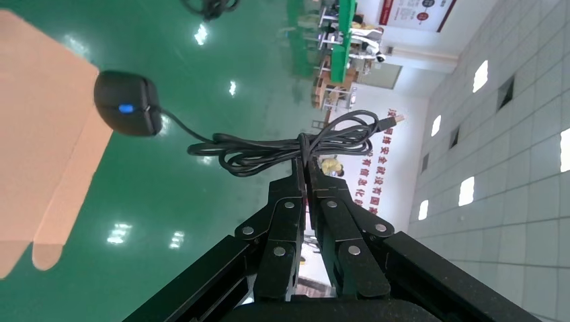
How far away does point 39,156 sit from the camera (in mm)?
415

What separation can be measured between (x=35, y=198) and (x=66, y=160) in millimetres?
68

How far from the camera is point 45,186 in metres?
0.431

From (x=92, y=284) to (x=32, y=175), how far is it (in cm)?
26.4

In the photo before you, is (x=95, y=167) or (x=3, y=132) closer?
(x=3, y=132)

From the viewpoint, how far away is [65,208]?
469 mm

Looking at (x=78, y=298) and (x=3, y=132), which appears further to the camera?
(x=78, y=298)

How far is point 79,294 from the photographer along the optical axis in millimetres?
535

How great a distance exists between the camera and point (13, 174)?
0.389m

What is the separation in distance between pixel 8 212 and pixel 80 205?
0.106m

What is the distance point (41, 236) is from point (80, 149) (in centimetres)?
14.3

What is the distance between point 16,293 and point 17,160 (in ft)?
0.649

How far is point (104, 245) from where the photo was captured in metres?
0.574

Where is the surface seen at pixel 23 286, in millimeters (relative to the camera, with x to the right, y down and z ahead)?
(-389, 180, 429)

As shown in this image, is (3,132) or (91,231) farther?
(91,231)

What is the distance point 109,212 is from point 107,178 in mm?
71

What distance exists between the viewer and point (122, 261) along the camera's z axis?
0.638 meters

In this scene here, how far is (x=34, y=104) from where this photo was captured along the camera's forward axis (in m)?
0.394

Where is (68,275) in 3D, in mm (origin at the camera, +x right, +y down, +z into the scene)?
(-377, 193, 502)

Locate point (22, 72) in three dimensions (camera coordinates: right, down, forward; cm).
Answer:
(-33.8, -11.7, 37.2)

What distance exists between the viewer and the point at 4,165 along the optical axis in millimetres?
377
